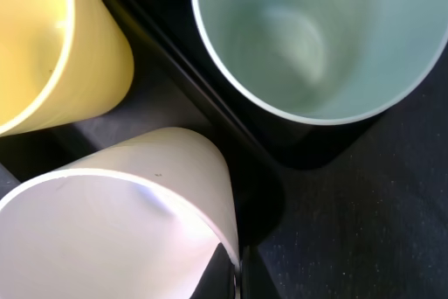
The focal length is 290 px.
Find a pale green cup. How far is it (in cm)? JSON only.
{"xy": [323, 59], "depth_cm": 16.4}
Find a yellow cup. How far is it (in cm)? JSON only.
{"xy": [46, 66], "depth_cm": 15.3}
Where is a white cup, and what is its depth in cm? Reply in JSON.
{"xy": [104, 232], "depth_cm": 11.9}
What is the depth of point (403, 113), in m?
0.169
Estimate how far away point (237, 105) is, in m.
0.166
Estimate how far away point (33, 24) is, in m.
0.146
